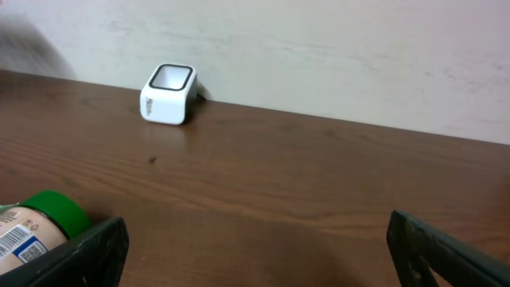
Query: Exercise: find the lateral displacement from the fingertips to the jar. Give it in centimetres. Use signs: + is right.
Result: -17.4
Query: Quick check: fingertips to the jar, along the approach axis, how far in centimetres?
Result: 9.1
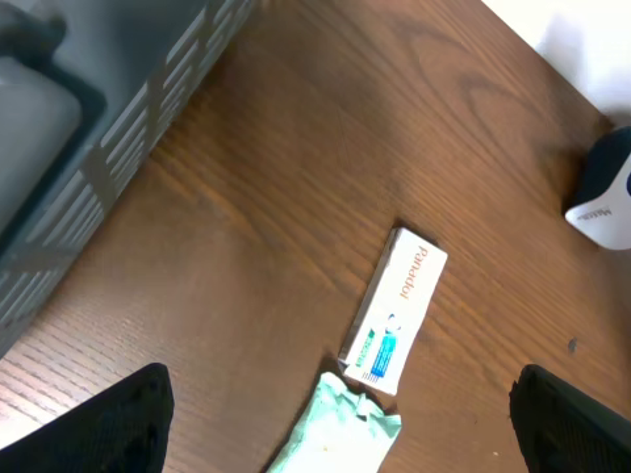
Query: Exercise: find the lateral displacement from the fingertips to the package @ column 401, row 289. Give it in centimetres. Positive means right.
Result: +5.2
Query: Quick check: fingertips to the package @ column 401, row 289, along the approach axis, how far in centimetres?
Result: 23.0
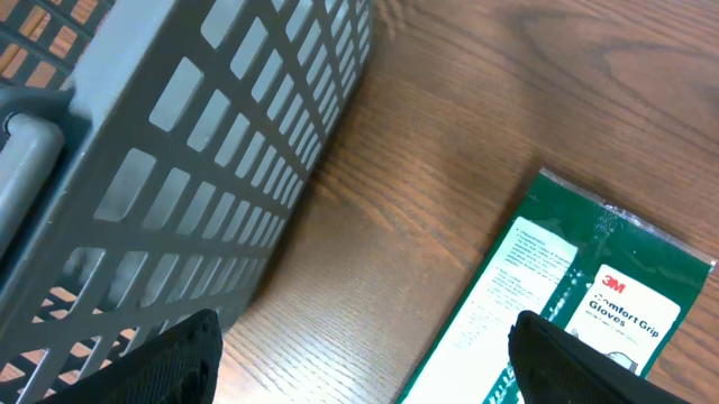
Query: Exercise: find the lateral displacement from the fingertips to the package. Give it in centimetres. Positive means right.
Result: +17.0
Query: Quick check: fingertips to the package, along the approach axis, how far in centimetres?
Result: 15.9
